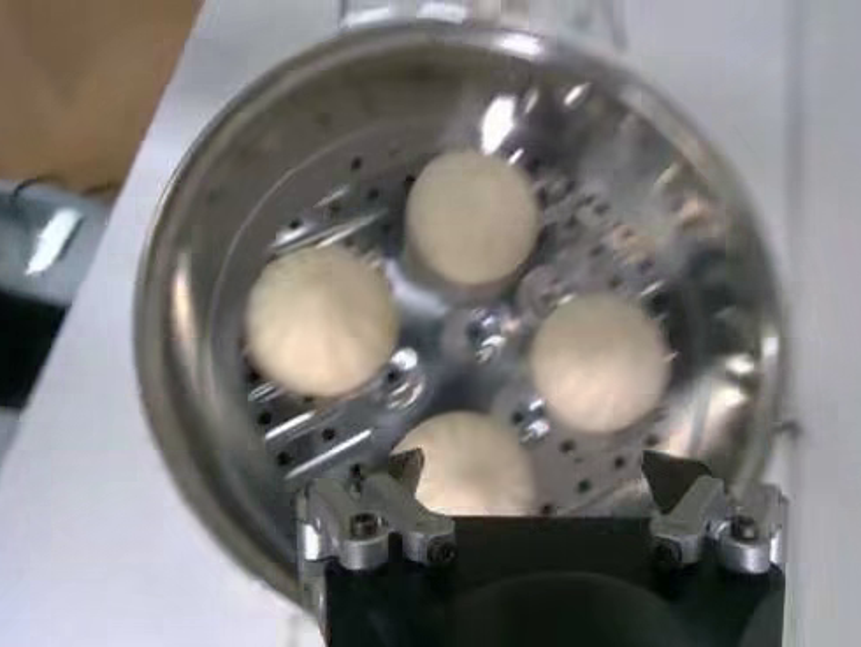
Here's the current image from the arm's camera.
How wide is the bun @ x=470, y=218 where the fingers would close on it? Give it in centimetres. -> 7.4 cm
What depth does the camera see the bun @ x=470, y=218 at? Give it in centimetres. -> 30.4 cm
